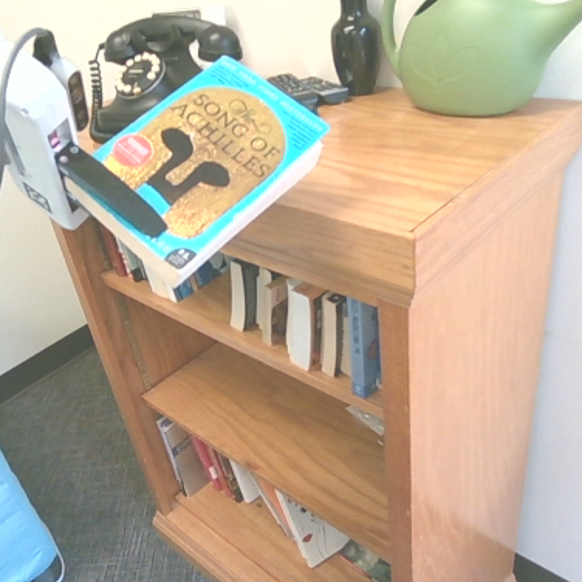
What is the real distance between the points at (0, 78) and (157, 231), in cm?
16.6
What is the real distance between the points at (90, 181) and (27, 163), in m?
0.070
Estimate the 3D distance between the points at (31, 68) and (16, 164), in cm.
13.8
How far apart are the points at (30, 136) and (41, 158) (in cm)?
2.9
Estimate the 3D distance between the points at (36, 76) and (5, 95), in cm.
2.6
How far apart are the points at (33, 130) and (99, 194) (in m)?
0.070
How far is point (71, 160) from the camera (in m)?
0.496
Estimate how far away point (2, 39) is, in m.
0.451
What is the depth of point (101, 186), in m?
0.499
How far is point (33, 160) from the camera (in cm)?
50.6
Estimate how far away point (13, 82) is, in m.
0.434
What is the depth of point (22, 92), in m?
0.431
